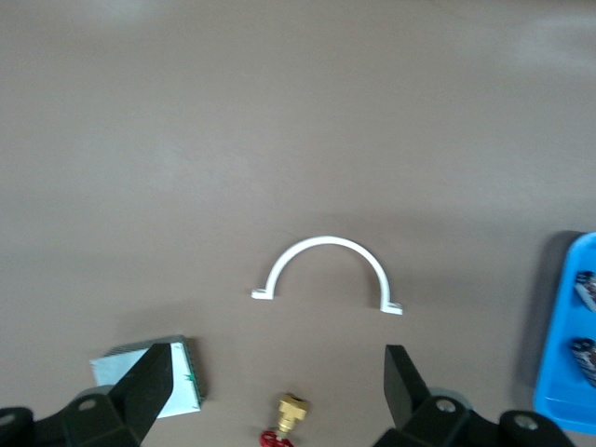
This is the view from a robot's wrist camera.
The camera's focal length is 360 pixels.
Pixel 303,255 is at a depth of 49.7 cm.
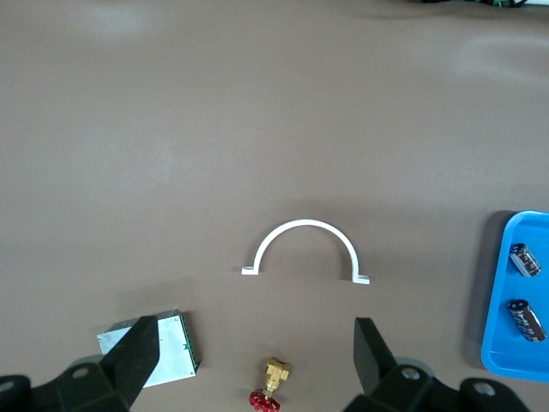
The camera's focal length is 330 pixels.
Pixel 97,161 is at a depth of 51.9 cm.
